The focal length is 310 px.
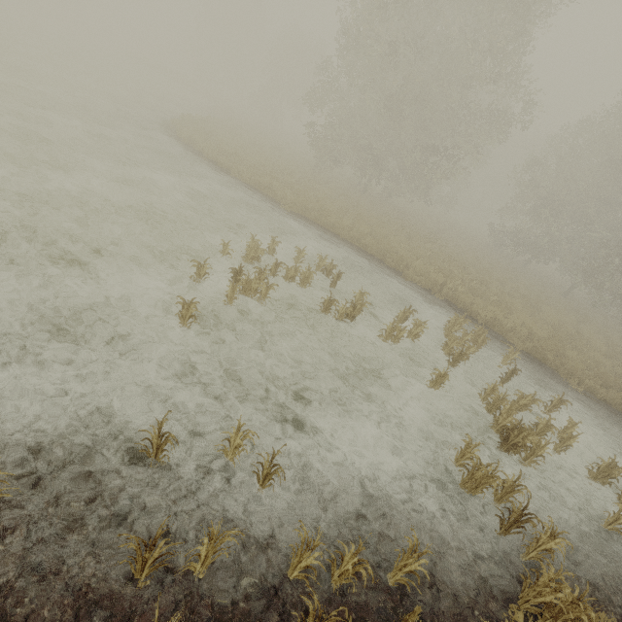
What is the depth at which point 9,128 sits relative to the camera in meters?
10.1

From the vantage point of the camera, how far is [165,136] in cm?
1673

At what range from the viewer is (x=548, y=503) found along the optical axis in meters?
5.75

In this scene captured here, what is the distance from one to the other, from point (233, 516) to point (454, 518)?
333 cm

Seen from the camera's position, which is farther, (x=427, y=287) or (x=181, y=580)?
(x=427, y=287)

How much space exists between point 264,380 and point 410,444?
288 centimetres

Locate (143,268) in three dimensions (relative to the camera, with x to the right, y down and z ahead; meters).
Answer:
(-3.74, -0.94, 6.95)

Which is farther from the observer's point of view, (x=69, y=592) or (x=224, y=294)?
(x=224, y=294)

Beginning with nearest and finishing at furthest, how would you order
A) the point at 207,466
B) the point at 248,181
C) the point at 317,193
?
the point at 207,466
the point at 248,181
the point at 317,193

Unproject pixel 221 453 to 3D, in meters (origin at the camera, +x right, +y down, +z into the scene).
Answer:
(-1.19, 1.88, 4.11)

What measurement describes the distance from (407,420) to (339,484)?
2378mm

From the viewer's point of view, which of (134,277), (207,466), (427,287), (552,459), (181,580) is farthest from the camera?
(427,287)

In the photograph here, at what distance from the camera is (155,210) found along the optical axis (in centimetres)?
951

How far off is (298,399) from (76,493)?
3210 millimetres

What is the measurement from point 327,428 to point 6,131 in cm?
1342

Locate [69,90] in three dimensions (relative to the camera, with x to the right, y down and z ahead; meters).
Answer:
(-13.27, -12.10, 17.09)

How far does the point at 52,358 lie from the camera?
4.31 m

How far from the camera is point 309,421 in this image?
5.18m

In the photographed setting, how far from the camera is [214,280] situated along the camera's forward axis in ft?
25.3

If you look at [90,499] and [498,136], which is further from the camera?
[498,136]

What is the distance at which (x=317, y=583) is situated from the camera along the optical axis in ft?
10.8
